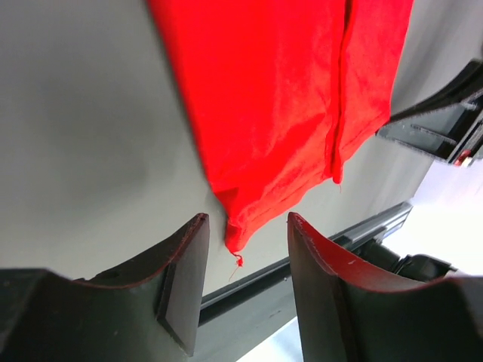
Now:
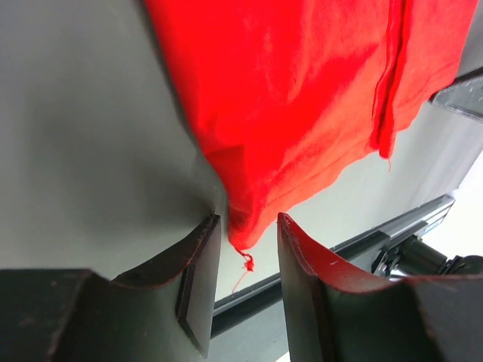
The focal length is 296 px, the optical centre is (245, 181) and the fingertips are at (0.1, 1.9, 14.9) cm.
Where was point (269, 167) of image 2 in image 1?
[254, 198]
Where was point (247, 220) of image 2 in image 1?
[239, 231]
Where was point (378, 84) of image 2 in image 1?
[327, 135]
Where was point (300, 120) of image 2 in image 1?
[273, 166]
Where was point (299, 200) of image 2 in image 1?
[274, 215]
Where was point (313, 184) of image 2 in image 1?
[284, 204]
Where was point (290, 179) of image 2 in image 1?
[267, 202]
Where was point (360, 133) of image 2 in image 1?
[316, 168]
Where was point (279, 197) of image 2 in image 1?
[260, 214]
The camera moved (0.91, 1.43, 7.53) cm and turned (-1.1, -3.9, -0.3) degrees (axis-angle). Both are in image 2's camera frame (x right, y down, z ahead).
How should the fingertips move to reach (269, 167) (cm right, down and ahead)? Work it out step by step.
Match in image 1: (254, 198)
Lens distortion: small
Without the rotation = (254, 198) rotated by (1.1, 3.9, 0.3) degrees = (274, 192)
Disparity in y = 192 - 167 = 25 px
Pixels from centre = 192 - 181 = 11 px
Depth = (focal length * move down - pixels from centre * move ahead) / disparity = (296 * 1.43 - 11 * 7.53) / 25 = (423.28 - 82.83) / 25 = 340.45 / 25 = 13.6 cm
Right of the camera = (x - centre x) * depth / focal length = (269 - 245) * 13.6 / 296 = 1.1 cm
Down from the camera = (y - centre y) * depth / focal length = (167 - 181) * 13.6 / 296 = -0.6 cm
From the fingertips = (right, down, depth) - fingertips = (1.1, -0.6, 13.6) - (0.1, 1.9, 14.9) = (1.0, -2.5, -1.3) cm
If I closed now, would that point be between the fingertips? no
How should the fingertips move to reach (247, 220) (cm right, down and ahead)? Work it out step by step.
Match in image 1: (239, 231)
Lens distortion: small, but there's too little parallax to triangulate reliably
Estimated depth: about 15.2 cm
Right of the camera = (x - centre x) * depth / focal length = (247 - 245) * 15.2 / 296 = 0.1 cm
Down from the camera = (y - centre y) * depth / focal length = (220 - 181) * 15.2 / 296 = 2.0 cm
From the fingertips = (right, down, depth) - fingertips = (0.1, 2.0, 15.2) - (0.1, 1.9, 14.9) = (0.0, 0.1, 0.3) cm
If I closed now, would that point be between the fingertips? yes
